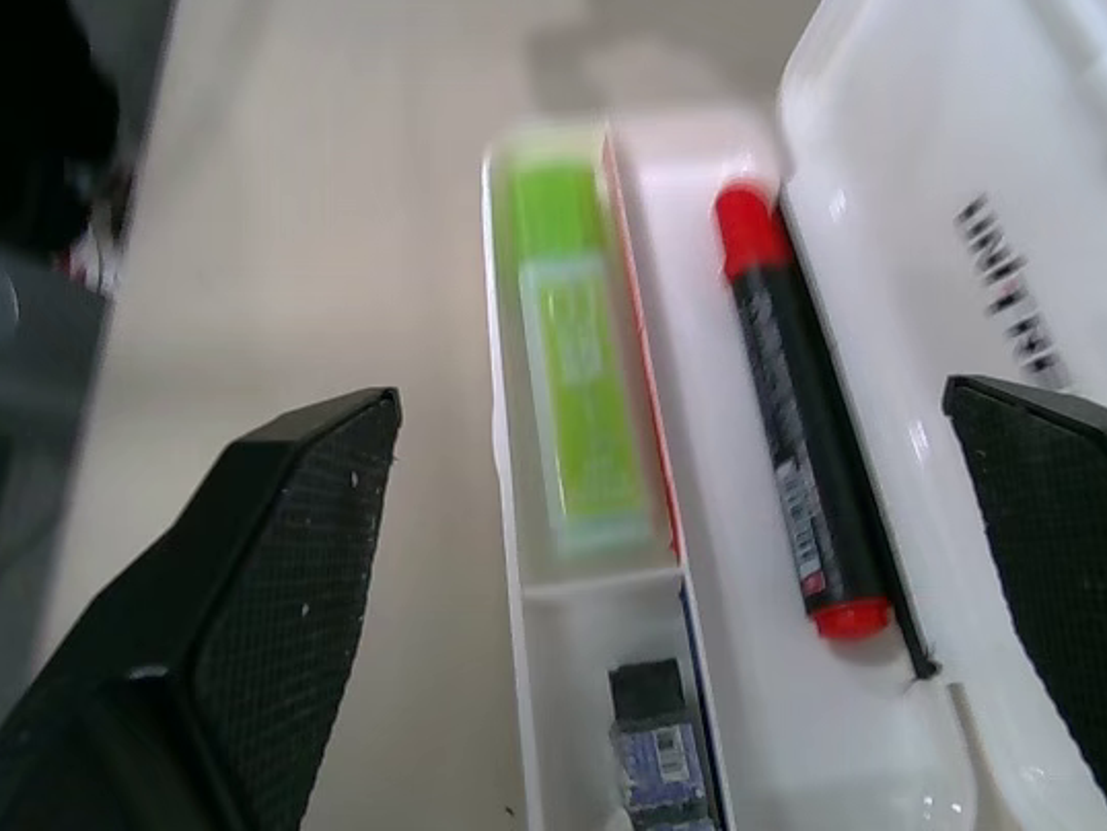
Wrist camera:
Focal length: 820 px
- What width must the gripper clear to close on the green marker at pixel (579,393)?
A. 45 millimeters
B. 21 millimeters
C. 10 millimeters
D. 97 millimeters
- B
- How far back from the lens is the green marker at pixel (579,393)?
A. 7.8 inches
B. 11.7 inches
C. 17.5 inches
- A
